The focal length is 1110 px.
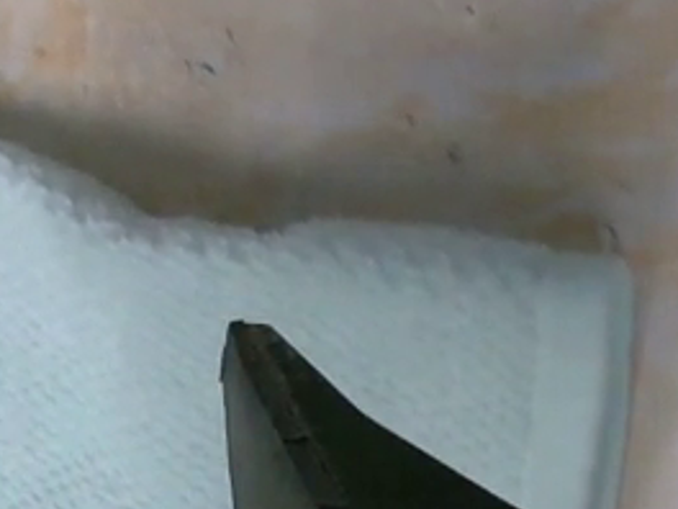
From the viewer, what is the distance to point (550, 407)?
226 mm

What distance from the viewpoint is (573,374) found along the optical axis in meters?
0.222

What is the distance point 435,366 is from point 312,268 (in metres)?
0.031

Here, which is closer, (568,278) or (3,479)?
(568,278)

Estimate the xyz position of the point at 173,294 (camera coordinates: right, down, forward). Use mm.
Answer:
(-37, 9, 245)

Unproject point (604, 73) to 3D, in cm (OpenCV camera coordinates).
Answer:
(4.5, -3.2, 20.4)

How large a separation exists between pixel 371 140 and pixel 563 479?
75mm

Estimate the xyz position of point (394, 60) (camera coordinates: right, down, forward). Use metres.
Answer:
(0.010, -0.037, 0.214)

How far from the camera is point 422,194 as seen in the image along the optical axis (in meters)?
0.221

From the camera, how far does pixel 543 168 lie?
21.2 centimetres

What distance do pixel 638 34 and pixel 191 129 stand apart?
0.288 ft

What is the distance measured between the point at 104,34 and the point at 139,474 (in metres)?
0.104

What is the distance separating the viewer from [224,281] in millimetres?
240

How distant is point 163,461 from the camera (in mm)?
259

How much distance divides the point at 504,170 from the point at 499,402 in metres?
0.047

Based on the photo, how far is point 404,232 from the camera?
0.734 feet

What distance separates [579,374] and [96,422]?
111mm

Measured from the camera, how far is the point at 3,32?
238mm

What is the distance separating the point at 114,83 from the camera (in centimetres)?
23.3
